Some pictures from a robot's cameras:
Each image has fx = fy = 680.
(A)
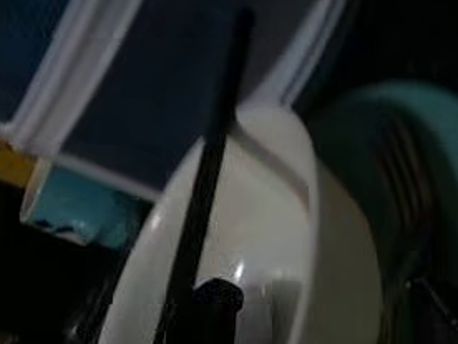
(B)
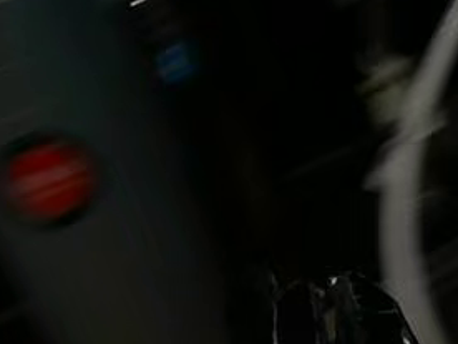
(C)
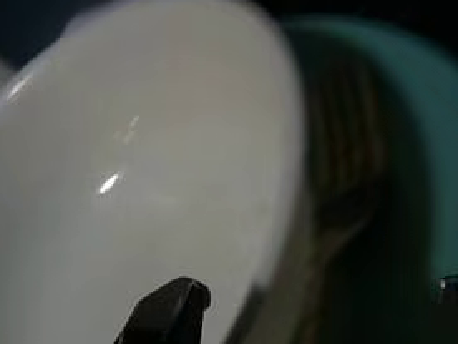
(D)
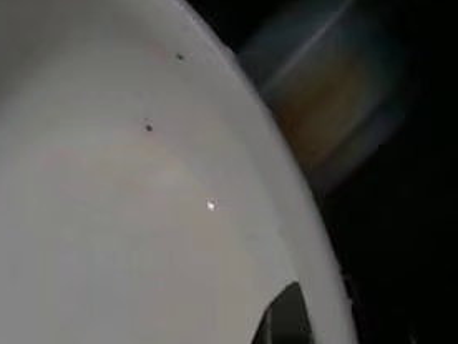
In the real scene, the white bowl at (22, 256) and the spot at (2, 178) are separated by 1.7 centimetres, point to point.
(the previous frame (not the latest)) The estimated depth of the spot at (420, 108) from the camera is 17.8 centimetres.
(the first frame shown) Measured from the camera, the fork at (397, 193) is 19.8 centimetres away.
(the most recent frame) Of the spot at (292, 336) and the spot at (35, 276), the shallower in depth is the spot at (292, 336).
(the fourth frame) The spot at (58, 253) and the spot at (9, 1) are 5.1 centimetres apart.
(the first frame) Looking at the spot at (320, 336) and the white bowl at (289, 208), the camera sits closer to the spot at (320, 336).
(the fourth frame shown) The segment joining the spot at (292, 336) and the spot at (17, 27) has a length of 7.2 centimetres.
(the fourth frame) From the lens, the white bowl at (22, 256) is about 14.3 centimetres away.
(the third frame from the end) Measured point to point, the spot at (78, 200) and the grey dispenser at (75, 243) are 2.3 centimetres apart.
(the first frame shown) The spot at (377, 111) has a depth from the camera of 22.7 centimetres.
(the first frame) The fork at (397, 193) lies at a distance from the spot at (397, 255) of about 2.1 centimetres.
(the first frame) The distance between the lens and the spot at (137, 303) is 25.7 centimetres.
